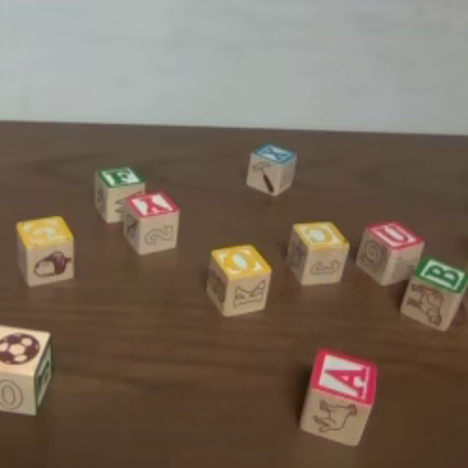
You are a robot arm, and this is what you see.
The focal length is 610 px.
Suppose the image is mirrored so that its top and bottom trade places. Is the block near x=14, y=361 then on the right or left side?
Left
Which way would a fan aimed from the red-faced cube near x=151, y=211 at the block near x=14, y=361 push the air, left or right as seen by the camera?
Left
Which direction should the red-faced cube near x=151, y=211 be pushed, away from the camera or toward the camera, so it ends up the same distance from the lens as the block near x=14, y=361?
Toward the camera
